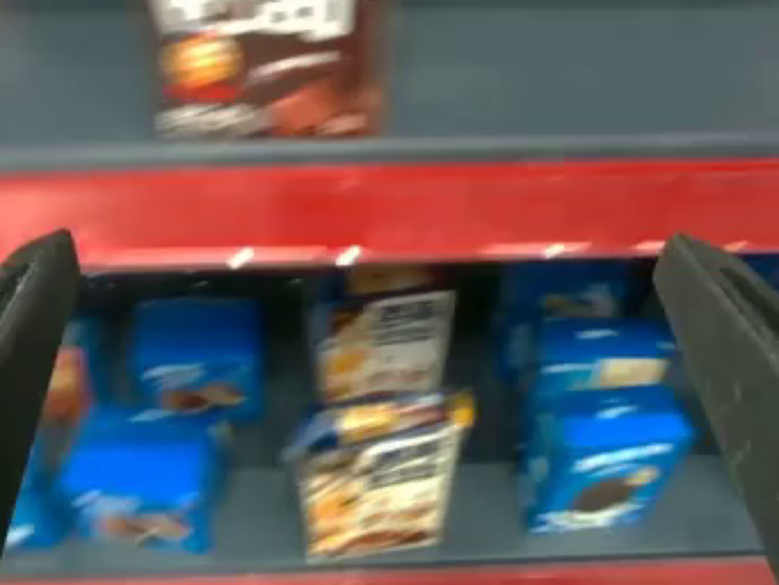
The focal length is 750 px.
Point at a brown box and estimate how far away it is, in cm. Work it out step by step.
Location: (261, 5)
Edges: (149, 9), (380, 9)
Apparent size = 380 - 149 = 231 px
Real size ≈ 9.3 cm
Depth = focal length · real size / apparent size = 750 · 9.3 / 231 = 30.2 cm
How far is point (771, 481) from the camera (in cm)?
9.5
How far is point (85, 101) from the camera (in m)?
0.344
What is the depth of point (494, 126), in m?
0.322
